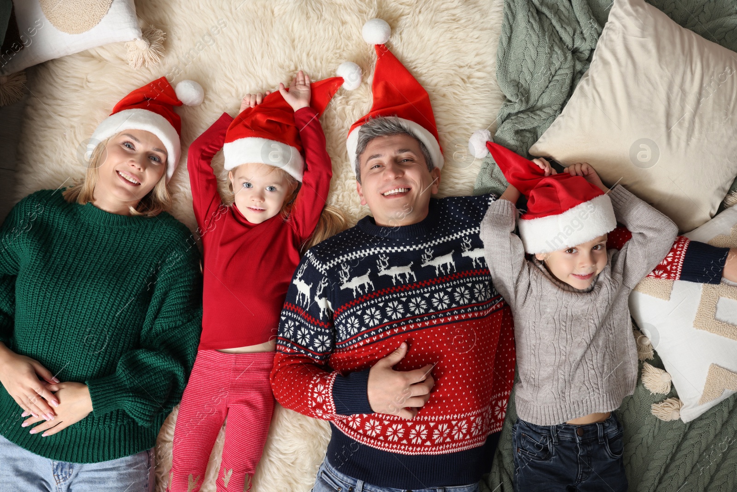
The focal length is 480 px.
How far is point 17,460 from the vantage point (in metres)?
1.58

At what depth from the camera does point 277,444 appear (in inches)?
68.8

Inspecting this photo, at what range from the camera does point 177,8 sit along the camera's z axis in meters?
1.78

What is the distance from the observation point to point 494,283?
5.39 ft

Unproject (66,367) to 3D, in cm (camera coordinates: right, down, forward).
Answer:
(-101, 40, 158)

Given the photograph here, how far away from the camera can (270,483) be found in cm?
173

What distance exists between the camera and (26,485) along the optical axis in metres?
1.57

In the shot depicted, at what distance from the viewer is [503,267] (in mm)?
1580

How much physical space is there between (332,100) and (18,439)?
1576 millimetres

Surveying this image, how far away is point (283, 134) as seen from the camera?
1.70 m

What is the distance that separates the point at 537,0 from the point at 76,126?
175cm

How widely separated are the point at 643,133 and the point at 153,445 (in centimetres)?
199

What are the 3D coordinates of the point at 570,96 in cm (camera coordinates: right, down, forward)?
(74, -55, 174)

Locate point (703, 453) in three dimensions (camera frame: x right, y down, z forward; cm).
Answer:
(123, 76, 175)

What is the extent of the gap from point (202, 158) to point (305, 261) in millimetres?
552

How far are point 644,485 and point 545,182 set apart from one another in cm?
118

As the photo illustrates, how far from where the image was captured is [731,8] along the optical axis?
1740 mm

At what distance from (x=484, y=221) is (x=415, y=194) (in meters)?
0.25
